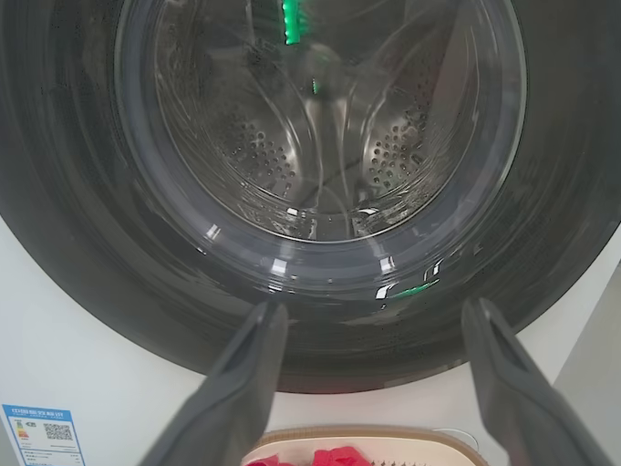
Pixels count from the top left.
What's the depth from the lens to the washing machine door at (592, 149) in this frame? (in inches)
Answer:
11.5 in
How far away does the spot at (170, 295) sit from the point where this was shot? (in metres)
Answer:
0.368 m
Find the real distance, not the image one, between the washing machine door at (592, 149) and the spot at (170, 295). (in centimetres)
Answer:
33.6 cm
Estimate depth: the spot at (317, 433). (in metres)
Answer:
0.469 m
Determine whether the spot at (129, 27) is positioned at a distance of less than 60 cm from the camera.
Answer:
yes
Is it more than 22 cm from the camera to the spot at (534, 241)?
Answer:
yes
